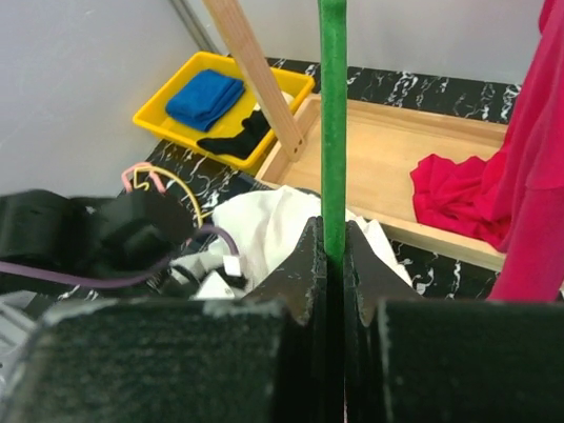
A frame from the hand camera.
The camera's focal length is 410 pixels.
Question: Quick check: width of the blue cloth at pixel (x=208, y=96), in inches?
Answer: 5.9 inches

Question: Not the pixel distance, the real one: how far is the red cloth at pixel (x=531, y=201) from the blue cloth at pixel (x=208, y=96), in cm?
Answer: 83.8 centimeters

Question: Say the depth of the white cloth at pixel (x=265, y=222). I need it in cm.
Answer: 56.3 centimeters

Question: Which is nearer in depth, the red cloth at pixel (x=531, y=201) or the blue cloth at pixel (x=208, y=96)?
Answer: the red cloth

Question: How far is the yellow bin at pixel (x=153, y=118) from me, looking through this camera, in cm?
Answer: 96.8 centimeters

